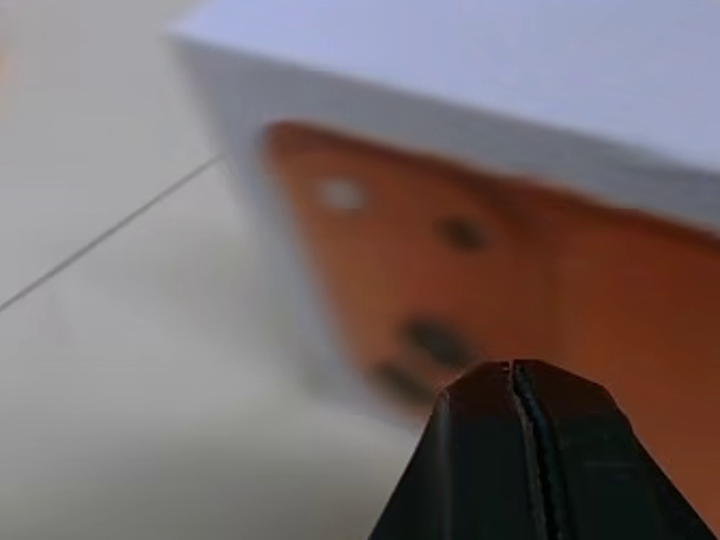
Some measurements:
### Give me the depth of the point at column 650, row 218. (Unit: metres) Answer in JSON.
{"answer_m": 0.107}

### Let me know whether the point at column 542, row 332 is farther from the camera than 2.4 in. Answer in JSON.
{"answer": true}

